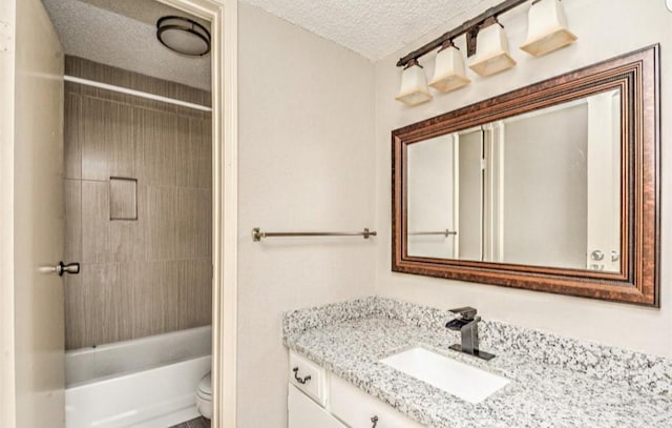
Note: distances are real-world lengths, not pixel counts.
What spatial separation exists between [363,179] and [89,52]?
1.94m

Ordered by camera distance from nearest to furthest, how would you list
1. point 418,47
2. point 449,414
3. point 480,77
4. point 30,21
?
point 449,414
point 30,21
point 480,77
point 418,47

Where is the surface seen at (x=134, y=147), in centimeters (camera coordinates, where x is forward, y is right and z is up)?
(234, -146, 48)

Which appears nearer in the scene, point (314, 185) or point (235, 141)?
point (235, 141)

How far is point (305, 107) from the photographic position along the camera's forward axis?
1595 mm

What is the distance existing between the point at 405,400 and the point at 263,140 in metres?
1.15

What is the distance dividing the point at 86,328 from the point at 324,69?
2.24 meters

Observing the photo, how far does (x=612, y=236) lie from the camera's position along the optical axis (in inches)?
40.6

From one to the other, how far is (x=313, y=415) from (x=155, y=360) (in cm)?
164

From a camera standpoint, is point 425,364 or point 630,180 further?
point 425,364

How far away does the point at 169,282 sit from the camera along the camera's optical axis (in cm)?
248

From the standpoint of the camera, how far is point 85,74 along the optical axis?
2.18 meters

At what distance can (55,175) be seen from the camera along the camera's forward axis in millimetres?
1382

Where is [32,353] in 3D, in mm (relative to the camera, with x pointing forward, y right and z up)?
(1009, -949, -436)

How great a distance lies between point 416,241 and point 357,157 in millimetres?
561

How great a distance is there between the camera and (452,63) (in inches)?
54.4

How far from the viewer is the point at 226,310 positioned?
1.33 meters

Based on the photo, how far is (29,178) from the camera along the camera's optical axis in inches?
39.6

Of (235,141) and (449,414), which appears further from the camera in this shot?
(235,141)

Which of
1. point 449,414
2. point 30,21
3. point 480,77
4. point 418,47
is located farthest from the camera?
point 418,47

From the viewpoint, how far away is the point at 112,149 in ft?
7.39

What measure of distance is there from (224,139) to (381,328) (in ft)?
3.71

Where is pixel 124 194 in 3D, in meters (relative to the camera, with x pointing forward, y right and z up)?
(2.30, -1.50, 0.14)
